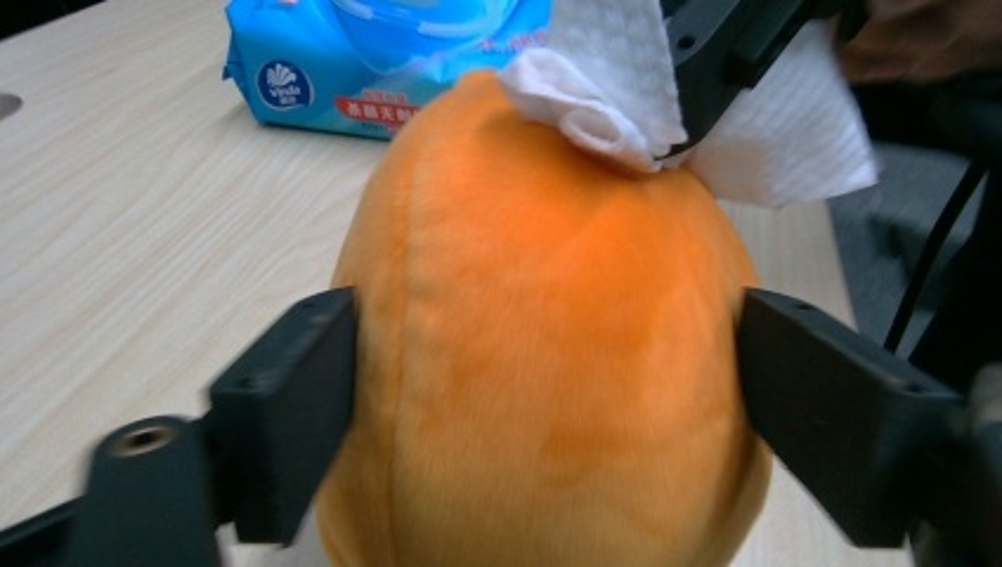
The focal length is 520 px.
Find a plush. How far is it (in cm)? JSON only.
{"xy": [551, 447], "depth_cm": 7.4}
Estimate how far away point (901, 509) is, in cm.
6.2
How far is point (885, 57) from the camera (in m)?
0.16
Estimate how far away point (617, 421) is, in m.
0.07
